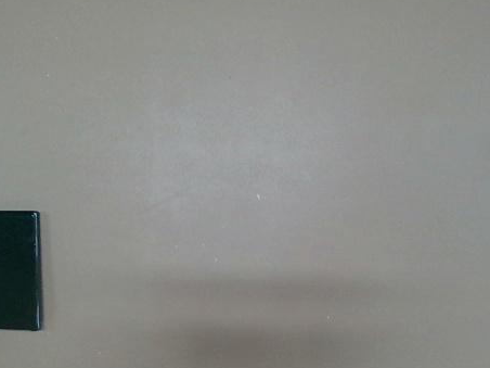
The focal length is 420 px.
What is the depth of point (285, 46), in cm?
51.5
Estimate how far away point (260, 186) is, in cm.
53.2
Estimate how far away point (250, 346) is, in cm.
55.1
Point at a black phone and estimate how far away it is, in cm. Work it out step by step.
Pixel: (10, 231)
Opposite edges: (11, 211), (14, 329)
Span in pixels = √((14 − 11)² + (329 − 211)²) = 118 px
Physical span ≈ 15.5 cm
Distance from the camera = focal length × physical span ÷ span in pixels = 420 × 15.5 ÷ 118 = 55.2 cm
